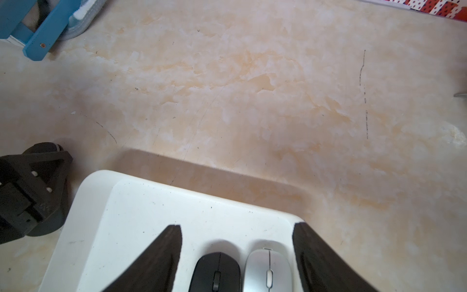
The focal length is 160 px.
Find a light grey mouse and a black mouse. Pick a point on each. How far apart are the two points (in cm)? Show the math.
Light grey mouse: at (268, 273), depth ≈ 18.4 cm
Black mouse: at (216, 274), depth ≈ 18.0 cm
Difference across the image ≈ 5.8 cm
Depth difference = 18.4 − 18.0 = 0.4 cm
Distance = √(difference across the image² + depth difference²) = √(5.8² + 0.4²) = 5.8 cm
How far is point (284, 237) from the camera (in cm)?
21.2
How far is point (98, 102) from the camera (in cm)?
25.6
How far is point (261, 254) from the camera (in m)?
0.194
